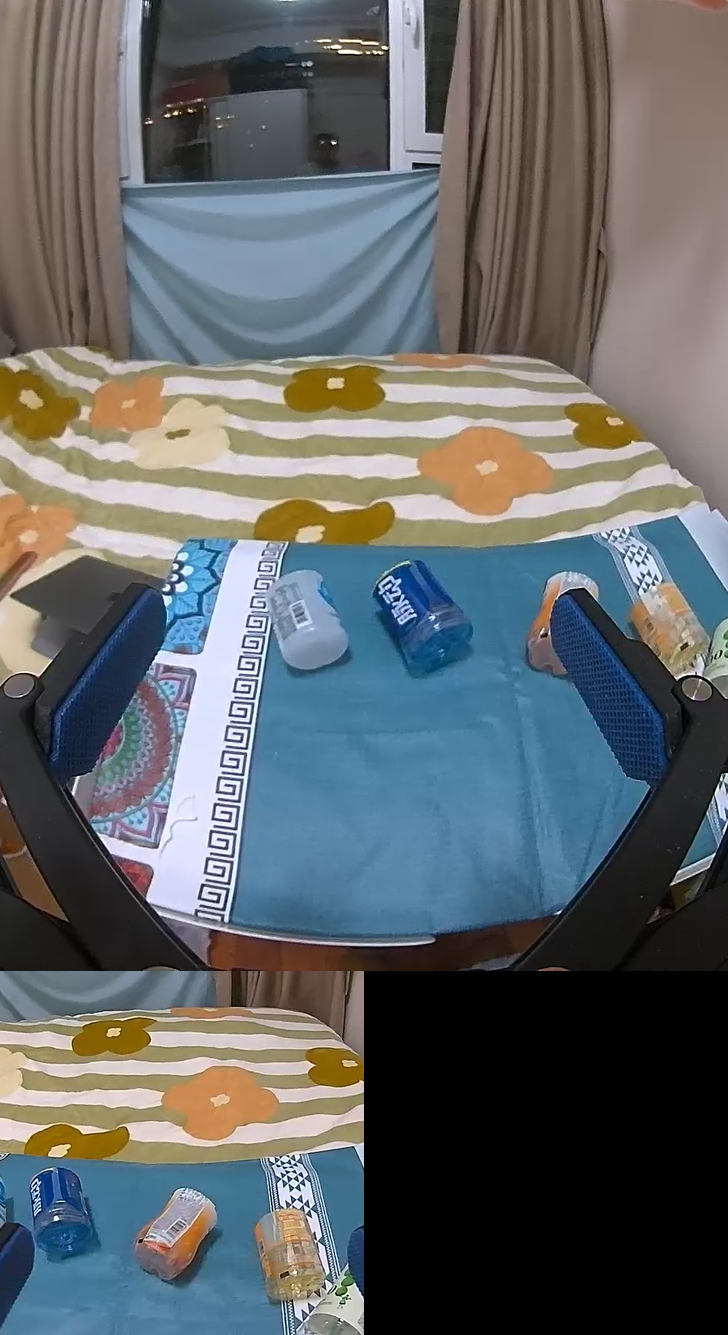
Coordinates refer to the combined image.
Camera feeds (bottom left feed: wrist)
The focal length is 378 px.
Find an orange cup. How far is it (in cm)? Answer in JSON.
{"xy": [178, 1234], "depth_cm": 35.7}
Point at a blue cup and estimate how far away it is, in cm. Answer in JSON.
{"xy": [63, 1207], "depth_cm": 37.7}
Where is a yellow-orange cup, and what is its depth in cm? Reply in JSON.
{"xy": [292, 1255], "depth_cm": 33.1}
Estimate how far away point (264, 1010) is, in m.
1.38
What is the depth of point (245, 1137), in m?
0.83
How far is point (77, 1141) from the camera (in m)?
0.82
